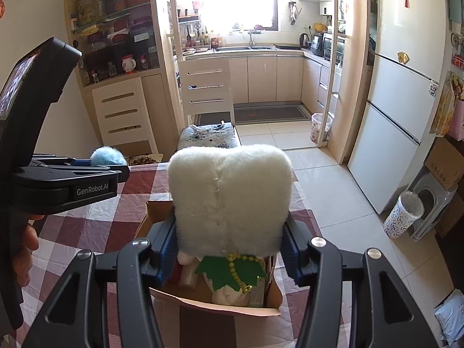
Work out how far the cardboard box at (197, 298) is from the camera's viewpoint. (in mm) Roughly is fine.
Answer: 307
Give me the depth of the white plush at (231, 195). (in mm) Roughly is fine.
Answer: 93
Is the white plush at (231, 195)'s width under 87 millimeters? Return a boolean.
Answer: True
